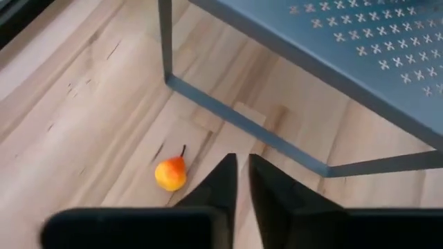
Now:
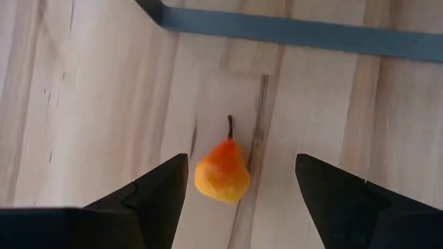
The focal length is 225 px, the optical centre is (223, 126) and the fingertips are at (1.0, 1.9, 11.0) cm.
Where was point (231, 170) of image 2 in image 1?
[178, 171]
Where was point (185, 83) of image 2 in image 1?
[167, 118]
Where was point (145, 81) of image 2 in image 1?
[143, 107]
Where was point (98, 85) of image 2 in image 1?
[111, 96]
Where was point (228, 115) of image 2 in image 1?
[184, 144]
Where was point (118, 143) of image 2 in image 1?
[107, 136]
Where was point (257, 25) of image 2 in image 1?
[215, 105]
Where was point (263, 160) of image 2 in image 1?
[194, 175]
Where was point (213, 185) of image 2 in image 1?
[166, 176]
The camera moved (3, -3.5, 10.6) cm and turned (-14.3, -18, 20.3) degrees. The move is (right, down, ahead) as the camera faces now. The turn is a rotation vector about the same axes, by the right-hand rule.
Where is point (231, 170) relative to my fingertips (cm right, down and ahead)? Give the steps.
Same point in image 1: (178, 171)
Lens distortion: small
Without the rotation = (178, 171) rotated by (14.3, 18, -20.3) degrees = (257, 115)
Shift in y = 115 - 170 = -55 px
Pixels from centre = 115 - 126 = -11 px
Depth = (focal length * move down - pixels from centre * move ahead) / shift = (225 * (-3.5) - (-11) * 10.6) / (-55) = (-787.5 - (-116.6)) / (-55) = -670.9 / (-55) = 12.2 cm
Right of the camera = (x - centre x) * depth / focal length = (231 - 223) * 12.2 / 225 = 0.4 cm
Down from the camera = (y - centre y) * depth / focal length = (170 - 126) * 12.2 / 225 = 2.4 cm
From the fingertips = (right, down, depth) - fingertips = (0.4, 2.4, 12.2) - (1.0, 1.9, 11.0) = (-0.6, 0.5, 1.2) cm
Between the fingers? maybe
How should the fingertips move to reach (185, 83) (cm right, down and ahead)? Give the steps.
Same point in image 1: (167, 118)
Lens distortion: small
Without the rotation = (167, 118) rotated by (14.3, 18, -20.3) degrees = (228, 70)
Shift in x = 228 - 185 = 43 px
Pixels from centre = 228 - 223 = 5 px
Depth = (focal length * move right - pixels from centre * move ahead) / shift = (225 * 3 - 5 * 10.6) / 43 = (675 - 53) / 43 = 622 / 43 = 14.5 cm
Right of the camera = (x - centre x) * depth / focal length = (185 - 223) * 14.5 / 225 = -2.4 cm
Down from the camera = (y - centre y) * depth / focal length = (83 - 126) * 14.5 / 225 = -2.8 cm
From the fingertips = (right, down, depth) - fingertips = (-2.4, -2.8, 14.5) - (1.0, 1.9, 11.0) = (-3.4, -4.7, 3.5) cm
Between the fingers? no
